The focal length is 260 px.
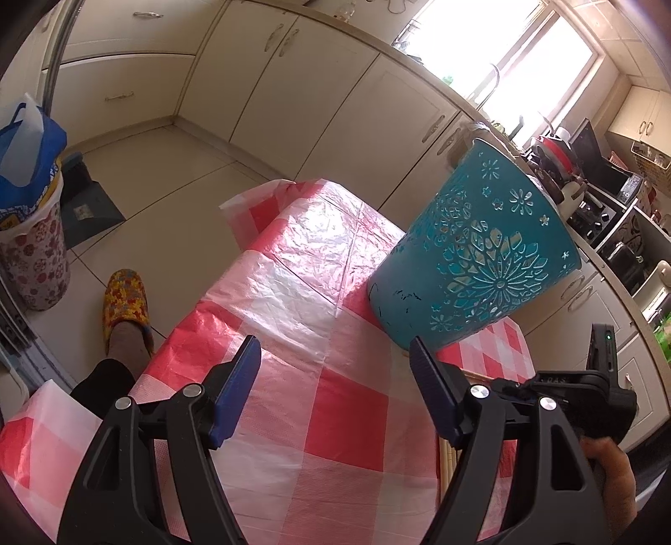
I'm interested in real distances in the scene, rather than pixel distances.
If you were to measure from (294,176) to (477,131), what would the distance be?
76.2 centimetres

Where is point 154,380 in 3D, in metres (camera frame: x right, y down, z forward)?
(-0.080, 0.048, 0.088)

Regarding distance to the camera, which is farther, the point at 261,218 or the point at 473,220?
the point at 261,218

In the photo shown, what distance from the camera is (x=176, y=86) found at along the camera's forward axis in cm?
79.3

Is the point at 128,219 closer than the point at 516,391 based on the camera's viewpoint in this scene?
No

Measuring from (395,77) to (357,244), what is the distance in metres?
0.852

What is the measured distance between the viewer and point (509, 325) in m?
0.402

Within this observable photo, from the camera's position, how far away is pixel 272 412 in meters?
0.114

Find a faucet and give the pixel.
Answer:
(498, 76)

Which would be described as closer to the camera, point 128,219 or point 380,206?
point 128,219

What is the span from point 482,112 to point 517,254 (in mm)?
1579

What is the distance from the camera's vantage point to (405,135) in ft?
2.820

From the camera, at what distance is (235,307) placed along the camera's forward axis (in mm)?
142

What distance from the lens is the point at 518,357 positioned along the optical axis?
1.138 feet

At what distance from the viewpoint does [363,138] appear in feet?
2.962

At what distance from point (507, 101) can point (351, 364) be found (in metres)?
1.762

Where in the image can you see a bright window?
(503, 46)

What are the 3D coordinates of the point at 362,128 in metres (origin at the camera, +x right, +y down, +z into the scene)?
(0.114, -0.552, 0.881)

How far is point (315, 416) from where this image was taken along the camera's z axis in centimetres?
12.5
